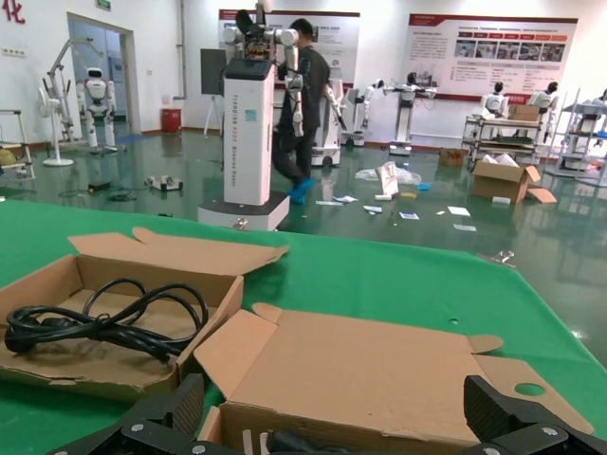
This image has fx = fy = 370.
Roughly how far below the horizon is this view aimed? ~20 deg
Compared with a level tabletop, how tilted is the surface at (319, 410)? ~17 deg
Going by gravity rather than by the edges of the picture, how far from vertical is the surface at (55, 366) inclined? ~88 deg
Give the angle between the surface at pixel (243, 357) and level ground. ~31 deg
